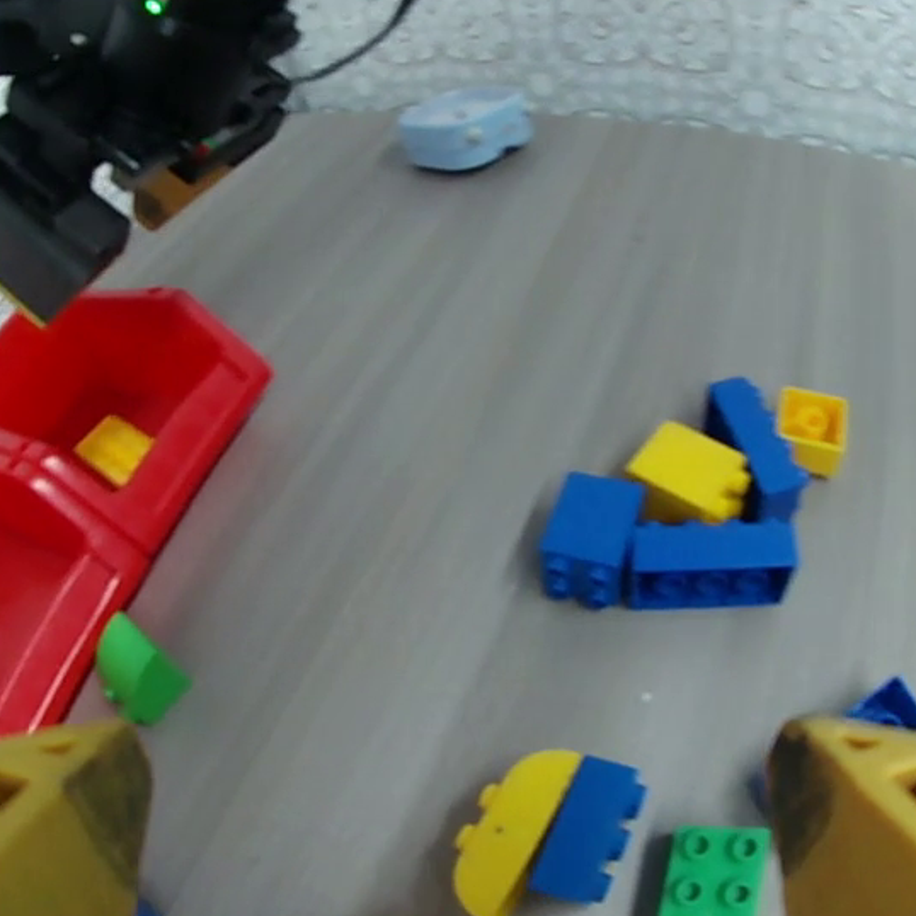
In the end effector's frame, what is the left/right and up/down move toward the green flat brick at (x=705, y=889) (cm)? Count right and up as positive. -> (7.8, -12.0)
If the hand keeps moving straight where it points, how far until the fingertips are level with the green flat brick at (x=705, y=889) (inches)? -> 1.1
